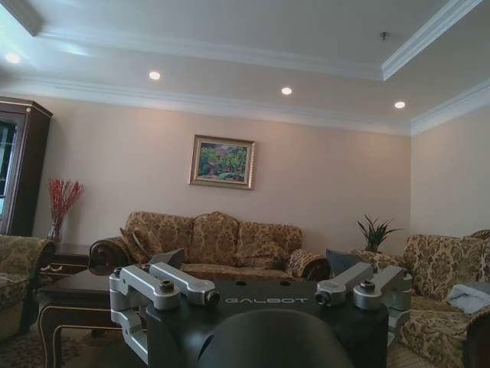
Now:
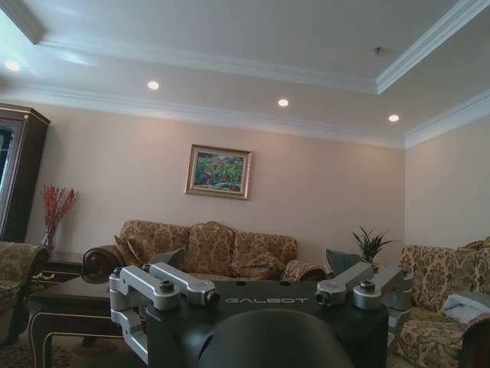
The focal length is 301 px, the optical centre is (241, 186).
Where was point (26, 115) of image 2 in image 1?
[28, 108]
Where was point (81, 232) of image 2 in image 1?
[87, 224]
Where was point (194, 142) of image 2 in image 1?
[197, 133]
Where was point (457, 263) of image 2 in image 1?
[463, 252]
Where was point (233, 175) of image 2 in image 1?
[236, 165]
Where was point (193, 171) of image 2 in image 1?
[196, 161]
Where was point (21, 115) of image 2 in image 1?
[23, 108]
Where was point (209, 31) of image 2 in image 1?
[210, 19]
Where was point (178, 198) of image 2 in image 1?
[181, 189]
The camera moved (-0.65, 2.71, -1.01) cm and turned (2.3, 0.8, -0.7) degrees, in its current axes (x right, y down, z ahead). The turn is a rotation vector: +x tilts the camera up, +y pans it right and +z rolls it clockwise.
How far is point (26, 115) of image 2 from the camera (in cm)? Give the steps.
Match in image 1: (28, 108)
Lens distortion: small
Without the rotation = (28, 108) rotated by (-2.3, -0.8, 0.7) degrees = (25, 117)
Shift in y = 117 - 115 = 2 px, too small to triangulate
Estimated depth: about 330.5 cm
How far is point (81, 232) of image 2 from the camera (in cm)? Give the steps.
Match in image 1: (87, 224)
Lens distortion: small
Without the rotation = (87, 224) rotated by (-2.3, -0.8, 0.7) degrees = (80, 235)
Shift in y = 235 - 232 = 3 px, too small to triangulate
Estimated depth: about 359.5 cm
